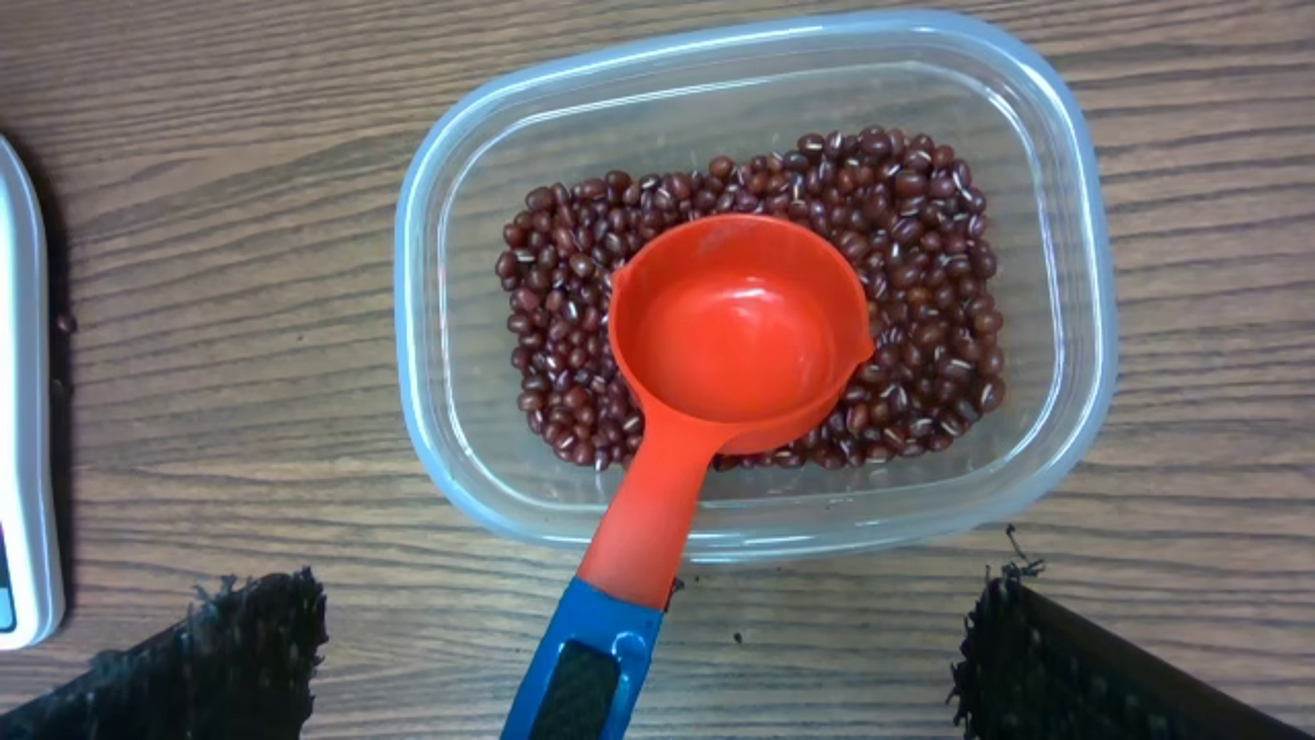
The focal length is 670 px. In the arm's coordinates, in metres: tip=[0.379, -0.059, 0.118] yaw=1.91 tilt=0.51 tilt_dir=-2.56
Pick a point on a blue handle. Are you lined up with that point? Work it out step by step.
Blue handle: pixel (582, 662)
Spot straight below the gripper: (680, 549)
Error right in the picture ~ -0.019 m
Error up in the picture ~ -0.021 m
Picture right, in the arm's axes = (cos(yaw), sin(yaw)) = (cos(1.91), sin(1.91)) = (-0.333, 0.943)
Picture up, in the arm's axes = (-sin(yaw), cos(yaw)) = (-0.943, -0.333)
Move = error right * picture right + error up * picture up = -0.019 * (-0.333, 0.943) + (-0.021) * (-0.943, -0.333) = (0.026, -0.011) m
New position = tip + move = (0.379, -0.059) + (0.026, -0.011) = (0.405, -0.070) m
Length of the move = sqrt(0.026**2 + (-0.011)**2) = 0.028 m
Lined up (within 0.02 m)? 0.028 >= 0.02, so no
